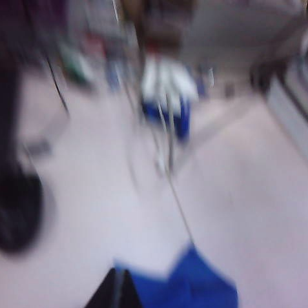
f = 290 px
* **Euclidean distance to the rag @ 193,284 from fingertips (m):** 0.305
